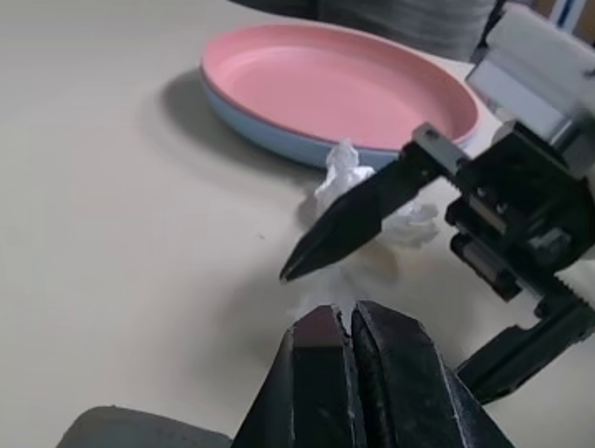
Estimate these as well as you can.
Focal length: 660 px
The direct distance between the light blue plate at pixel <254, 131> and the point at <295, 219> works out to 76 millimetres.
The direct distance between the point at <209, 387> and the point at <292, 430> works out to 189 millimetres.
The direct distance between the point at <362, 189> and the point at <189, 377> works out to 102 millimetres.
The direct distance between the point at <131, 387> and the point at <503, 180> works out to 159 millimetres.
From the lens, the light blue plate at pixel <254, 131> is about 404 millimetres away.
